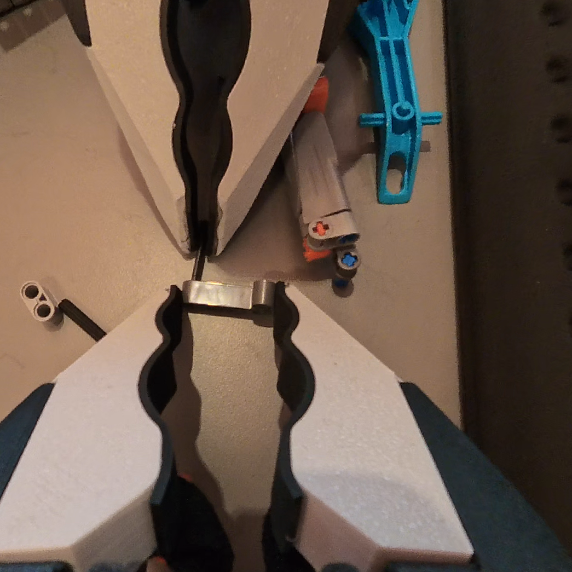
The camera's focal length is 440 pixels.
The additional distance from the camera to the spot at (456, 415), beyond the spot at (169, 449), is 8 cm.
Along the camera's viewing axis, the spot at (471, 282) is 16 cm out.
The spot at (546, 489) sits 13 cm from the camera.
